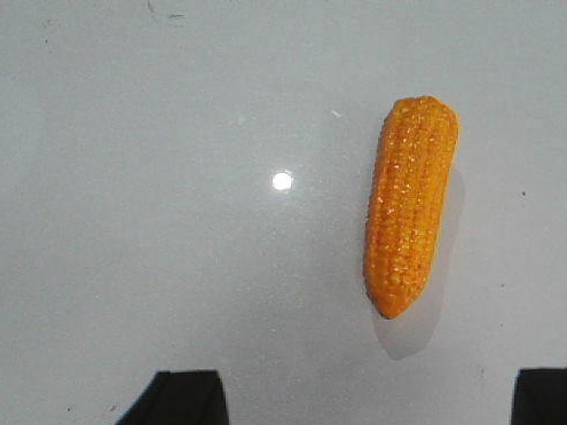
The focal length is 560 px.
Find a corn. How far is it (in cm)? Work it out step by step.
Pixel: (419, 132)
Opposite edges: (382, 315), (426, 96)
Apparent size = √((426 − 382)² + (315 − 96)²) = 223 px
Real size ≈ 13.4 cm
Distance from the camera = focal length × real size ÷ apparent size = 560 × 13.4 ÷ 223 = 33.7 cm
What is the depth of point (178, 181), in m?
0.364
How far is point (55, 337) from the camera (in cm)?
32.2
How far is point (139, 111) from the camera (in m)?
0.385
